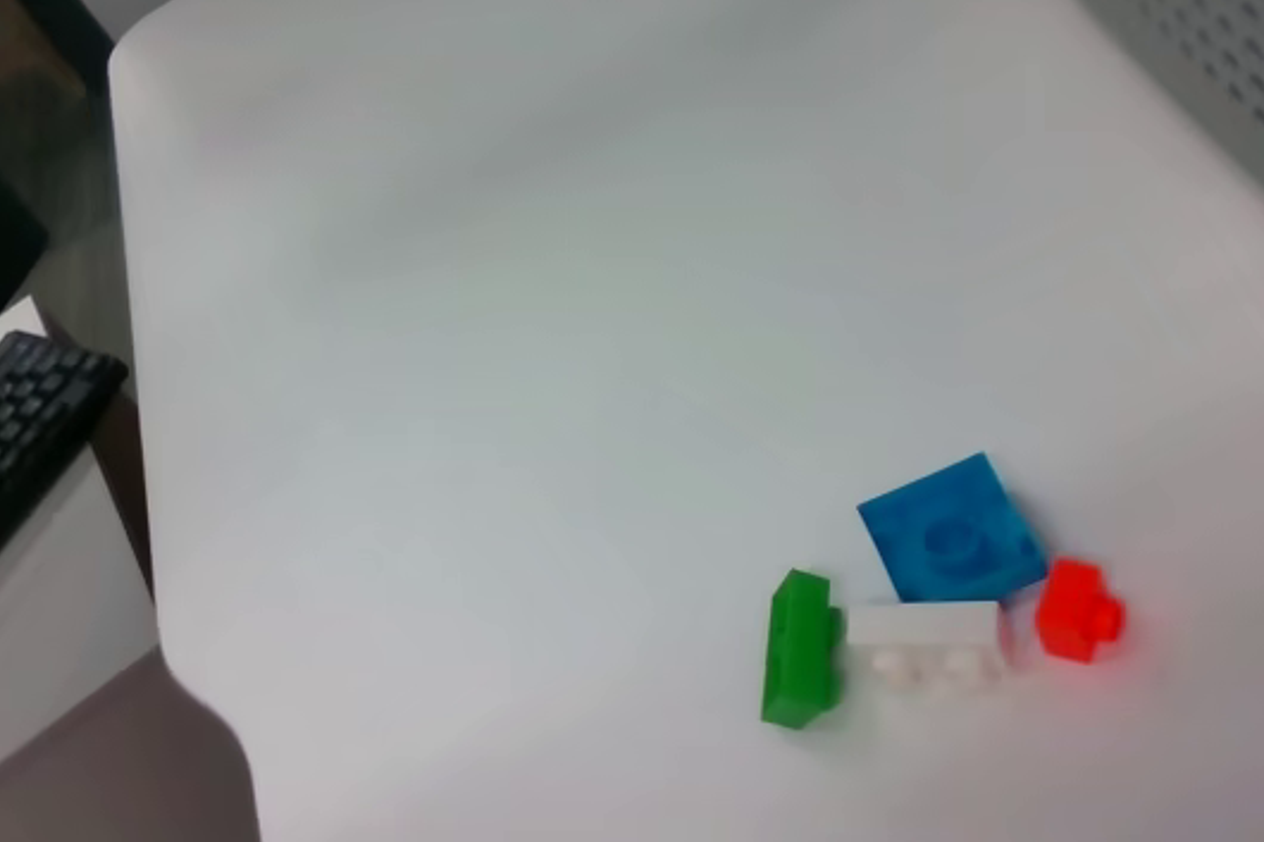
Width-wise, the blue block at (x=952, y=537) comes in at 0.031 m.
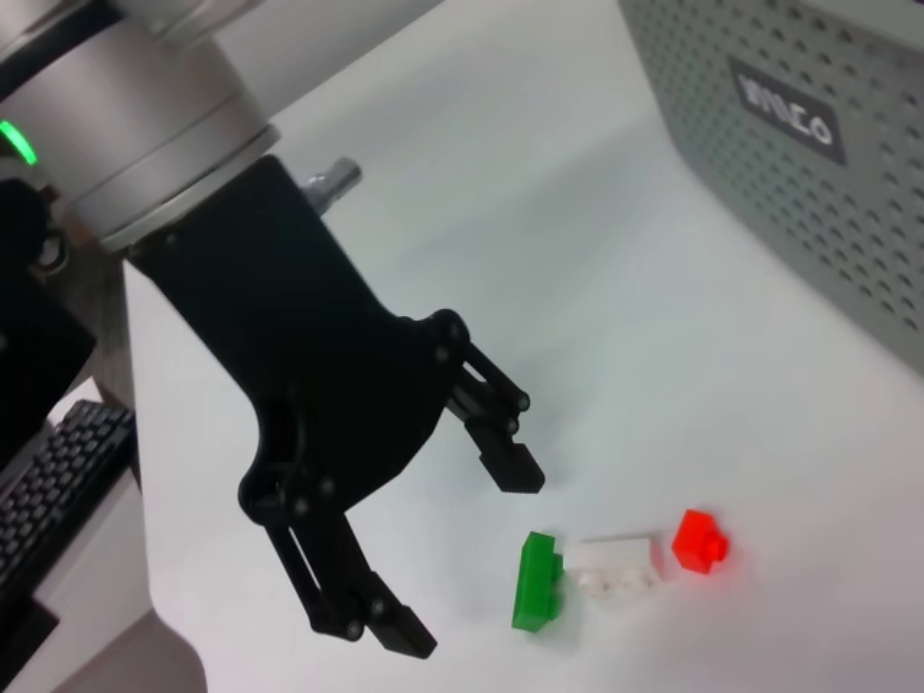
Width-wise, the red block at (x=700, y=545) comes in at 0.018 m.
